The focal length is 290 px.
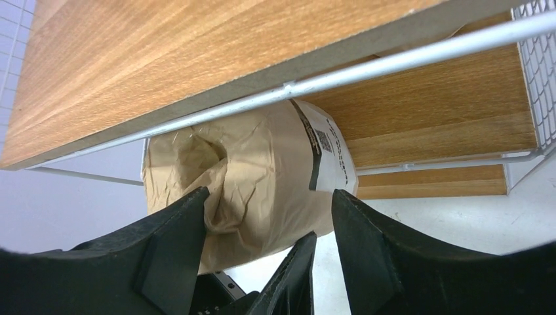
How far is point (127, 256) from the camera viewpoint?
0.066 meters

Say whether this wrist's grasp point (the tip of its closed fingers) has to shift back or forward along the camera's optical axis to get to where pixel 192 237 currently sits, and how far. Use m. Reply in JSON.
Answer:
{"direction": "back", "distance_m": 0.033}

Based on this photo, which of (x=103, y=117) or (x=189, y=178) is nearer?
(x=103, y=117)

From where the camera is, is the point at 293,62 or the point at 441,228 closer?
the point at 293,62

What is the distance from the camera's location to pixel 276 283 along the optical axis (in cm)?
17.0

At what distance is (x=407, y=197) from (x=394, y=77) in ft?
0.853

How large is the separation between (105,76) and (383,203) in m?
0.416

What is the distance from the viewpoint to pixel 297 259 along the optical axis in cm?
17.7

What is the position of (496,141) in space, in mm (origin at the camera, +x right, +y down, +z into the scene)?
(131, -9, 167)

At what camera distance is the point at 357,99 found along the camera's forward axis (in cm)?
22.3

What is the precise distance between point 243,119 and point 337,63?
0.081 meters

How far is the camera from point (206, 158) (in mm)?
158

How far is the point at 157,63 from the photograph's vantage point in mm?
93

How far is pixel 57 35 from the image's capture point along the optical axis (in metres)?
0.164

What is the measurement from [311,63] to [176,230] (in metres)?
0.071

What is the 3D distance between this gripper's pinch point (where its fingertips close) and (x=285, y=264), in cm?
5.4

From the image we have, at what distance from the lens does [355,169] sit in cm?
20.7

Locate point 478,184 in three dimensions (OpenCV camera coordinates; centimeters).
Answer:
(26.2, 3.5, 36.4)

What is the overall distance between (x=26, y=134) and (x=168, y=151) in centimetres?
8.4

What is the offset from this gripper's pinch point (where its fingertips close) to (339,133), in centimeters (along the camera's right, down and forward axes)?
(4.8, -3.5, 5.2)

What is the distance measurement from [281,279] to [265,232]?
0.181 ft

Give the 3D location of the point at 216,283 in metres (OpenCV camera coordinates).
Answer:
(-0.051, 0.109, 0.243)

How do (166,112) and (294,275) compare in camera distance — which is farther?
(294,275)

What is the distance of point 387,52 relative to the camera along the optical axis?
0.204ft

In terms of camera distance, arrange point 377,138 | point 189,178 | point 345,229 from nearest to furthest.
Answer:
point 345,229, point 189,178, point 377,138

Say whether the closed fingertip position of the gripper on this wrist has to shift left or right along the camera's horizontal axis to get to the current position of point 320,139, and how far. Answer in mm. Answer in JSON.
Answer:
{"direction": "right", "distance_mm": 29}

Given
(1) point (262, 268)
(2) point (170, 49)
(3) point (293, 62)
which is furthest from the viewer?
(1) point (262, 268)
